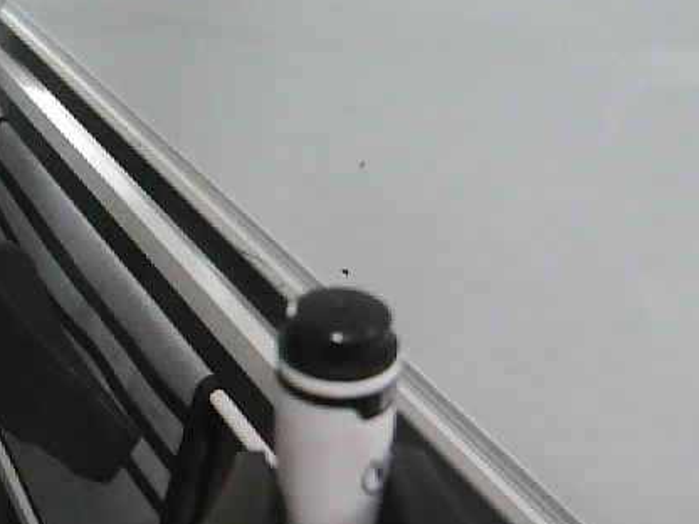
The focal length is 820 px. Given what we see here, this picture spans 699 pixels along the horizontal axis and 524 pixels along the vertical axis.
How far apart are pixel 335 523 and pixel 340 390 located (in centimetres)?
1.9

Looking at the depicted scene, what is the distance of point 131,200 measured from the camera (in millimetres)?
506

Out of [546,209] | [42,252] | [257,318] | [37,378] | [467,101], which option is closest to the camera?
[37,378]

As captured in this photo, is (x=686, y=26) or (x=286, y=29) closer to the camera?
(x=686, y=26)

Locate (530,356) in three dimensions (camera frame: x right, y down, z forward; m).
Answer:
(0.062, 0.033, 0.282)

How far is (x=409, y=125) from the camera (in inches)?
12.58

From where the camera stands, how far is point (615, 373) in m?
0.256

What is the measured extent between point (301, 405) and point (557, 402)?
0.197 m

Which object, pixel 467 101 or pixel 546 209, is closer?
pixel 546 209

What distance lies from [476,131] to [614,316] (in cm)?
8.2

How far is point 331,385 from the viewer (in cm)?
9.3

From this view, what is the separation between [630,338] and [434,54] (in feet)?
0.413

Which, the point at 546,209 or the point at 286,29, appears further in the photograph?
the point at 286,29

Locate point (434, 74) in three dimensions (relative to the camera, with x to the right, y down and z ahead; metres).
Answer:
(0.031, -0.069, 0.308)

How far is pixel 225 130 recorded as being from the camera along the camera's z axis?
16.69 inches

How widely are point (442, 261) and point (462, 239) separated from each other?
0.014 m

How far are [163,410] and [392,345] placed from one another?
0.425m

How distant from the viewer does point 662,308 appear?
0.798ft

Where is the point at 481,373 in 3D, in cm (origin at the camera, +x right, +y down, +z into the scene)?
(4.8, 4.1, 30.0)

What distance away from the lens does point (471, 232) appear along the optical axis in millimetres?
299

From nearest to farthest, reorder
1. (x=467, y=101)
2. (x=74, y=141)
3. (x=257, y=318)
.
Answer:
1. (x=467, y=101)
2. (x=257, y=318)
3. (x=74, y=141)

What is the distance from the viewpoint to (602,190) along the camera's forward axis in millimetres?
256

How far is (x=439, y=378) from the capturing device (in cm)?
31.8
